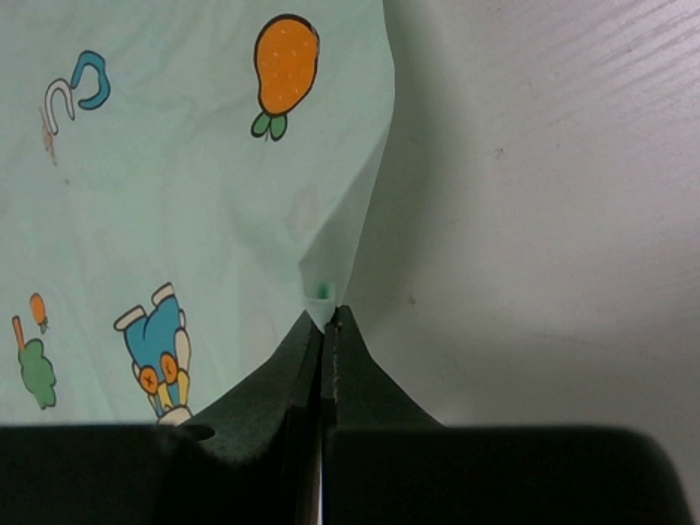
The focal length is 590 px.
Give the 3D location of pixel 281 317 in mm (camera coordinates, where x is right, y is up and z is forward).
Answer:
(-25, -20, 221)

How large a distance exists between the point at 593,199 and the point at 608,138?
0.052 feet

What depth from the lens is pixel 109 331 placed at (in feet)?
0.995

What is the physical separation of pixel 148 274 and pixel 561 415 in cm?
19.0

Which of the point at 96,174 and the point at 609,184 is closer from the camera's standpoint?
the point at 609,184

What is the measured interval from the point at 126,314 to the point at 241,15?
158mm

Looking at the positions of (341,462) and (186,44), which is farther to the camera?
(186,44)

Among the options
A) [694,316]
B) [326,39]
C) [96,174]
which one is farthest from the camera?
[96,174]

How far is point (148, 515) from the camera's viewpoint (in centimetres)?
3.2

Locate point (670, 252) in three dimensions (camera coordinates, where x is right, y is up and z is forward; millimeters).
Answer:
(78, 3, 143)

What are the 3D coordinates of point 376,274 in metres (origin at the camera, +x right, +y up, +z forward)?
(0.009, -0.004, 0.196)

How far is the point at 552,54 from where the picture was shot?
15.0cm

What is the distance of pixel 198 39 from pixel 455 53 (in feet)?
0.358

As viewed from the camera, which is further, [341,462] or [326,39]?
[326,39]

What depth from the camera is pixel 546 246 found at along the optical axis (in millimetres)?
161

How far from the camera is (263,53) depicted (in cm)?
20.5

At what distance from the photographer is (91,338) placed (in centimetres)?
31.6

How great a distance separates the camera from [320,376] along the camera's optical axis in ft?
0.340

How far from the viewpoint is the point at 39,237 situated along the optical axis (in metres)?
0.331

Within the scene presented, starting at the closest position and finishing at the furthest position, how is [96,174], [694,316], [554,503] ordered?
[554,503] < [694,316] < [96,174]

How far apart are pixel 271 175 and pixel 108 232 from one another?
11.8 centimetres

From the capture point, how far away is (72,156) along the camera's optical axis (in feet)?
0.964

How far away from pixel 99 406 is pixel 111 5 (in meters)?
0.207
